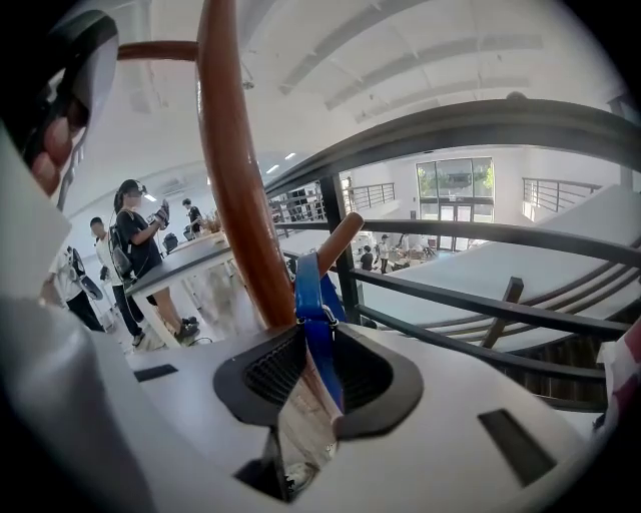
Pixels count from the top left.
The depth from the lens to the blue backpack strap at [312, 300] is 9.8 centimetres.
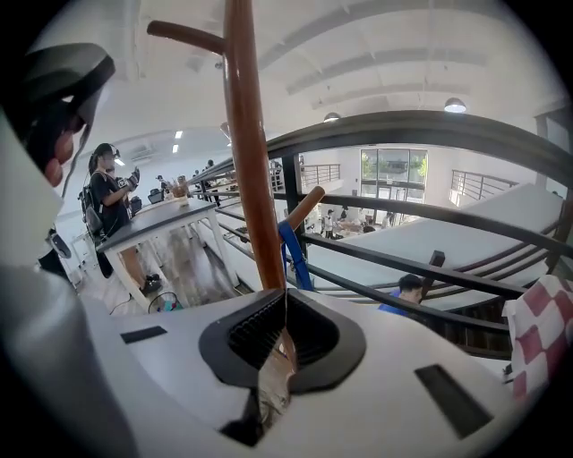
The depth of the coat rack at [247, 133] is 9.6 centimetres.
